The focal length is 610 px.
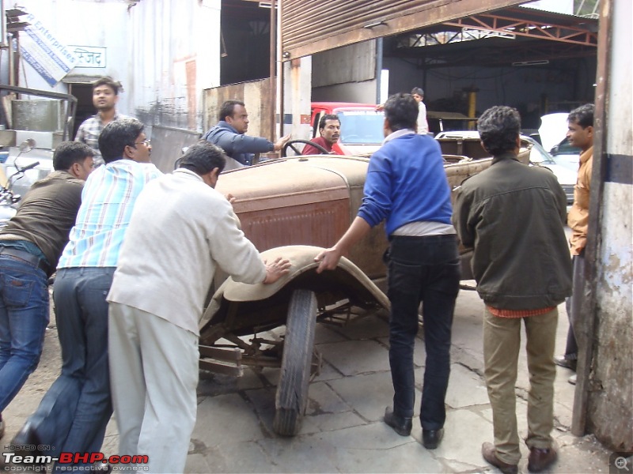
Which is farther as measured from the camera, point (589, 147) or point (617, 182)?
point (589, 147)

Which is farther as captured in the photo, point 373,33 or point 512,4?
point 373,33

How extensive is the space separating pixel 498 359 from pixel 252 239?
165 centimetres

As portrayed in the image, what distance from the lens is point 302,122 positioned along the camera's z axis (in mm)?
11250

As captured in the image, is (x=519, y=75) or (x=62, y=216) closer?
(x=62, y=216)

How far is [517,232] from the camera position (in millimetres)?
2818

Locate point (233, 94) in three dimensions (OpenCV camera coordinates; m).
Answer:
(-1.55, -2.67, 11.50)

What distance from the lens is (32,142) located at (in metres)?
7.02

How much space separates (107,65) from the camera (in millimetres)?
16562

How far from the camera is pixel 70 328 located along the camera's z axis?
9.06 feet

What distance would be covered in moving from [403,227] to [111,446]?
6.10 feet

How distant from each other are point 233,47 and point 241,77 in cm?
108

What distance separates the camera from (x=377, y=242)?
4387mm

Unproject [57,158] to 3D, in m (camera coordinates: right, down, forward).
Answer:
(-1.40, -0.43, 3.33)

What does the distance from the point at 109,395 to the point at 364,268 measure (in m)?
2.07

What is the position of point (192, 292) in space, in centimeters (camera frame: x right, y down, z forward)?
(-51, 23, 255)

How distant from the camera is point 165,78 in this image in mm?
14641

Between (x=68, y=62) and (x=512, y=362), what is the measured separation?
51.0 ft

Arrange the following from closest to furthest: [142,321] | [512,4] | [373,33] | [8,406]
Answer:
[142,321]
[8,406]
[512,4]
[373,33]

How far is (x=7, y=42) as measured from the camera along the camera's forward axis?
46.9 ft

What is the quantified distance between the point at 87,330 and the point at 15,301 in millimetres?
535

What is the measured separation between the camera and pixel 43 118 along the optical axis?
29.7ft

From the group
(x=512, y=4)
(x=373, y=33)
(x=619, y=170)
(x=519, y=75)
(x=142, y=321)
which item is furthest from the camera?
(x=519, y=75)
